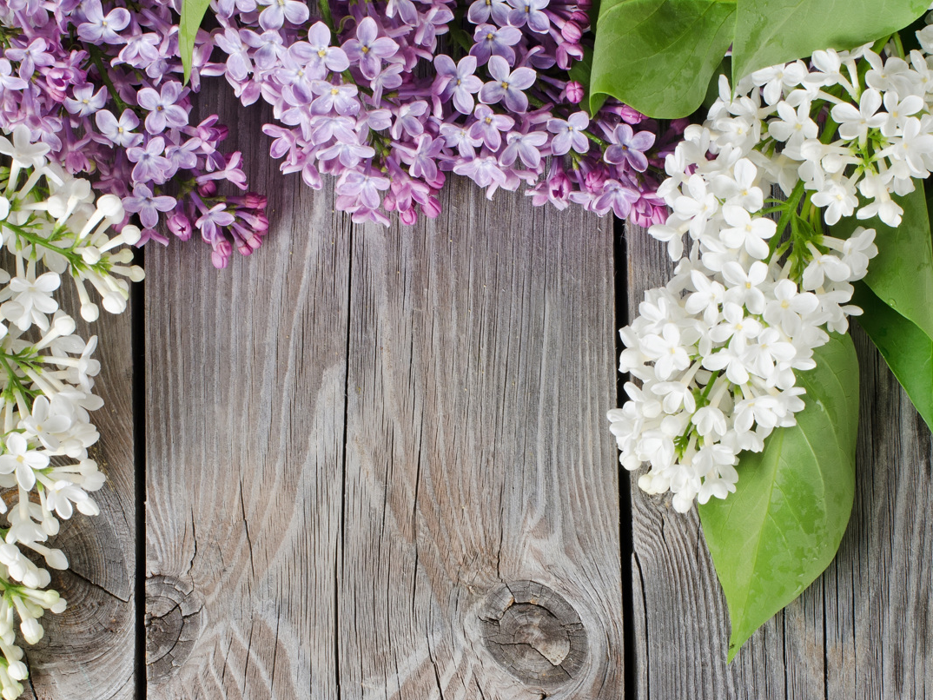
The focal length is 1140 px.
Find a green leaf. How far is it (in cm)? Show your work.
Position in the image: (790, 497)
Edges: (728, 657), (853, 344)
Span in pixels = √((853 − 728)² + (657 − 344)²) = 337 px
True span ≈ 9.3 cm
Distance from the camera = focal length × true span ÷ span in pixels = 1140 × 9.3 ÷ 337 = 31.5 cm
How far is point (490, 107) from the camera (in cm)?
31.4
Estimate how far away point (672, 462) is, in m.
0.303
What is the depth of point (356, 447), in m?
0.344
